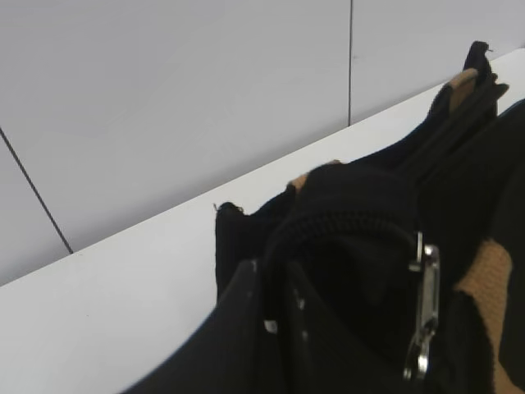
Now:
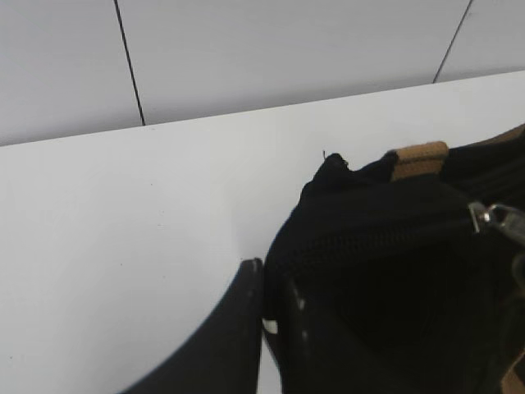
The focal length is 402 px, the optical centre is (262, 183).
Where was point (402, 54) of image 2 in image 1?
[308, 109]
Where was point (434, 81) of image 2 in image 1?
[349, 124]
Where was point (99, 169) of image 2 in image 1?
[26, 317]
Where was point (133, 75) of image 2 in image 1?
[45, 207]
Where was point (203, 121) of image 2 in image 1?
[134, 229]
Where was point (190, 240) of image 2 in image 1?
[141, 364]
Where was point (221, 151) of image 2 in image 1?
[159, 253]
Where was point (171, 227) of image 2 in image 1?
[116, 356]
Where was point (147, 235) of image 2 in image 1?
[90, 375]
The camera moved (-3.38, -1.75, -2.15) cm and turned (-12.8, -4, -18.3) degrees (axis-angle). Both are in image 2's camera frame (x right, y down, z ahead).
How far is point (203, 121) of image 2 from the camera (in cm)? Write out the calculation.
In image 1: (134, 229)
Lens distortion: small
Without the rotation = (134, 229) rotated by (12.8, 4, 18.3) degrees = (169, 102)
Shift in x = 169 - 203 = -34 px
Pixels from centre = 169 - 262 = -93 px
Depth = (focal length * move right - pixels from centre * move ahead) / shift = (402 * (-3.38) - (-93) * (-2.15)) / (-34) = (-1358.76 - 199.95) / (-34) = -1558.71 / (-34) = 45.8 cm
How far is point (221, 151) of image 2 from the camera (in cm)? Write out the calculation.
In image 1: (159, 253)
Lens distortion: small
Without the rotation = (159, 253) rotated by (12.8, 4, 18.3) degrees = (186, 133)
Shift in x = 186 - 221 = -35 px
Pixels from centre = 186 - 262 = -76 px
Depth = (focal length * move right - pixels from centre * move ahead) / shift = (402 * (-3.38) - (-76) * (-2.15)) / (-35) = (-1358.76 - 163.4) / (-35) = -1522.16 / (-35) = 43.5 cm
